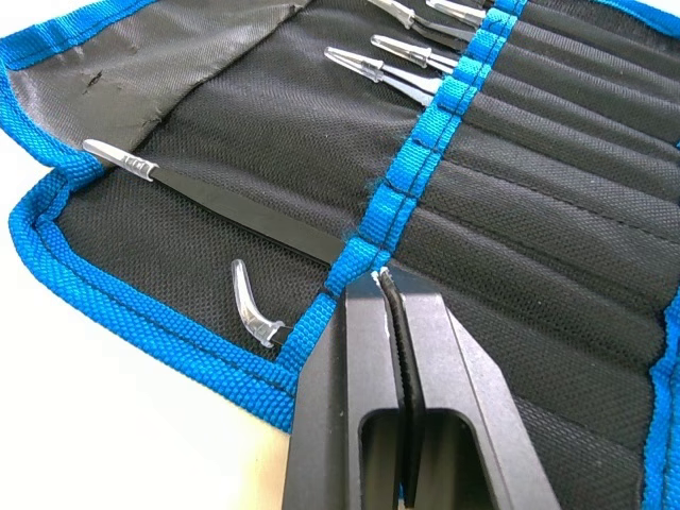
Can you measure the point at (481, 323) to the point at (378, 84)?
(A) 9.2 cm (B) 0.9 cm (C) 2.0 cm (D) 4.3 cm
A

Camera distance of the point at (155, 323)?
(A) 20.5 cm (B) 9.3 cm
B

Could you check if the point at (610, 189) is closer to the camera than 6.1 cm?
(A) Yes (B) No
B

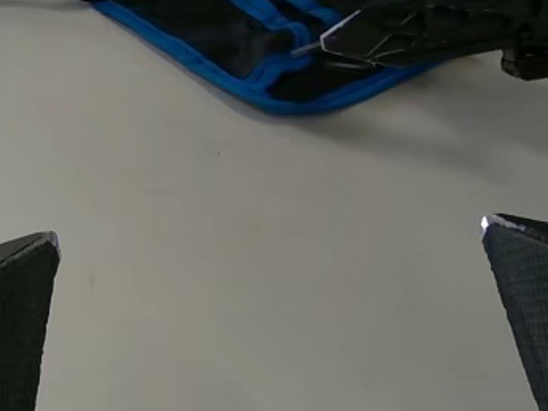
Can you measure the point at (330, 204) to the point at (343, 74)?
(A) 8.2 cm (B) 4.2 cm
A

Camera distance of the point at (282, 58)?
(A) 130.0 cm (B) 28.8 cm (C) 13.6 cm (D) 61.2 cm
B

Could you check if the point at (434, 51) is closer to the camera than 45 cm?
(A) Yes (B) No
A

